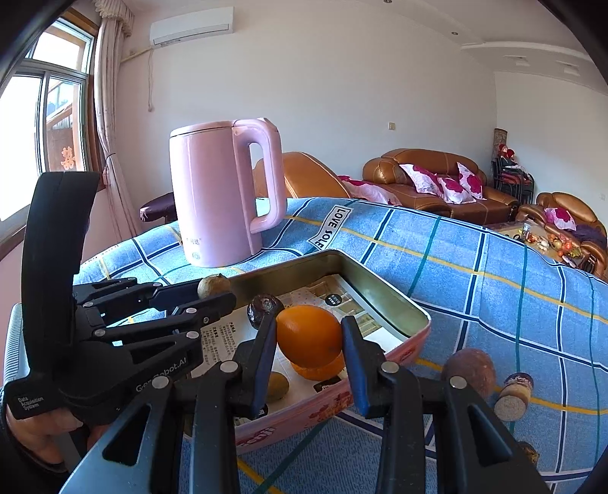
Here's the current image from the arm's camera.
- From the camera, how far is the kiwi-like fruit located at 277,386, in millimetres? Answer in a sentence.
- The range from the camera to the kiwi-like fruit located at 277,386 is 153 mm.
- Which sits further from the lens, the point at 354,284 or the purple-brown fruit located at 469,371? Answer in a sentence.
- Of the purple-brown fruit located at 469,371 and the point at 354,284, the more distant from the viewpoint is the point at 354,284.
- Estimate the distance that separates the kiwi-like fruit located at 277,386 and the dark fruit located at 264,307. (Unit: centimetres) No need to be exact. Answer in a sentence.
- The Euclidean distance from the kiwi-like fruit located at 277,386 to the dark fruit located at 264,307 measures 8 cm.
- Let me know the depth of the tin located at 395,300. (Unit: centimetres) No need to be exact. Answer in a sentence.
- The tin located at 395,300 appears at a camera distance of 20 cm.
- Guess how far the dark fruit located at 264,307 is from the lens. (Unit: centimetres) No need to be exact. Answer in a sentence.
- Along the camera's viewing axis, the dark fruit located at 264,307 is 22 cm out.
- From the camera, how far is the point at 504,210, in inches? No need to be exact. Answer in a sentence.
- From the viewpoint of this photo, the point at 504,210 is 80 in away.
